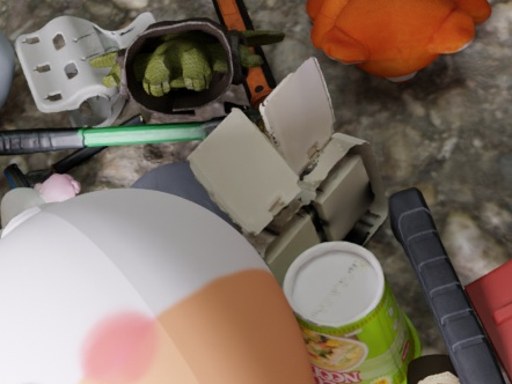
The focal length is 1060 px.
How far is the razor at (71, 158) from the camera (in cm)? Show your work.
Edges: (4, 176), (144, 122)
Physical span across the view ≈ 14.5 cm
Apparent span = √((144 - 4)² + (176 - 122)²) = 150 px
Distance = focal length × physical span / apparent span = 1060 × 14.5 / 150 = 102.5 cm
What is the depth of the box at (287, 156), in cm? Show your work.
Edges: (268, 94), (370, 238)
Physical span across the view ≈ 13.5 cm
Apparent span = √((370 - 268)² + (238 - 94)²) = 176 px
Distance = focal length × physical span / apparent span = 1060 × 13.5 / 176 = 81.3 cm
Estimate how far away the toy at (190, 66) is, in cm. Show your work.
Edges: (118, 54), (283, 37)
Physical span across the view ≈ 14.6 cm
Apparent span = √((283 - 118)² + (54 - 37)²) = 166 px
Distance = focal length × physical span / apparent span = 1060 × 14.6 / 166 = 93.2 cm
